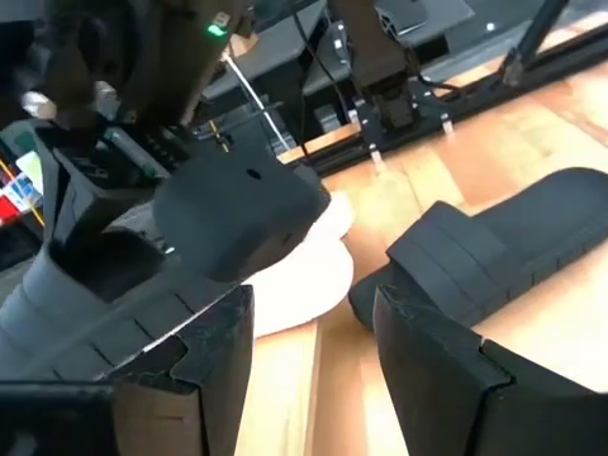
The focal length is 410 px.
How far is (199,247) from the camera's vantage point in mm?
136

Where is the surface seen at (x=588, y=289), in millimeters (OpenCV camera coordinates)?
(213, 46, 318)

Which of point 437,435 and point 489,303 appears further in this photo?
point 489,303

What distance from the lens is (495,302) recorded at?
1.055ft

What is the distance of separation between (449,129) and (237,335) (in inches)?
23.04

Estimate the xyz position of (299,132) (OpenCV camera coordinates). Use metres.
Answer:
(-0.012, -0.224, 0.967)

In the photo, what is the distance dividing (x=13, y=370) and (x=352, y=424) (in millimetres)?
230

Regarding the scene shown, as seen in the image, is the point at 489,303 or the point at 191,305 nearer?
the point at 191,305

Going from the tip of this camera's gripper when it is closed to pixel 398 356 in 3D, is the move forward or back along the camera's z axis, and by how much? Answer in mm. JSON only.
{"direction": "back", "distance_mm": 20}

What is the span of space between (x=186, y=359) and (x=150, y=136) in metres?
0.12

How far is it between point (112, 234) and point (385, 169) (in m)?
0.45

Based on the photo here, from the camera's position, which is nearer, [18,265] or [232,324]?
[232,324]

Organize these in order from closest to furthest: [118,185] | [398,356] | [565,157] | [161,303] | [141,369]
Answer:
[141,369]
[398,356]
[118,185]
[161,303]
[565,157]

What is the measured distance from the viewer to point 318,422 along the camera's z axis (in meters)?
0.33

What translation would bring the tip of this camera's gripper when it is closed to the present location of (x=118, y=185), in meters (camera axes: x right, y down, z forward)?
(-0.079, -0.037, 0.052)

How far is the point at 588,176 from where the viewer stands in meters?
0.36

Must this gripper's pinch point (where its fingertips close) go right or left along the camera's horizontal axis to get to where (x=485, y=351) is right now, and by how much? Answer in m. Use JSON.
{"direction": "right", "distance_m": 0.027}

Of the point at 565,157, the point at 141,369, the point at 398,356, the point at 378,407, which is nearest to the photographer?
the point at 141,369

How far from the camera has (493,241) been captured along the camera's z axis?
0.32 m

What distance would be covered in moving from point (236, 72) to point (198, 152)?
2.842ft

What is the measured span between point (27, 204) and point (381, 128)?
2.08 m

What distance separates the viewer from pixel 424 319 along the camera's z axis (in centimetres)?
8.4

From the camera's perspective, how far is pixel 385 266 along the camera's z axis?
39.5 cm

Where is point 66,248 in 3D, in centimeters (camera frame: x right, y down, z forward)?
(-12.1, 1.1, 20.0)

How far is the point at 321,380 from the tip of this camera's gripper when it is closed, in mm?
269

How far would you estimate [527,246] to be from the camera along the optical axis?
331 millimetres

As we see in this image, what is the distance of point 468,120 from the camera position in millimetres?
600
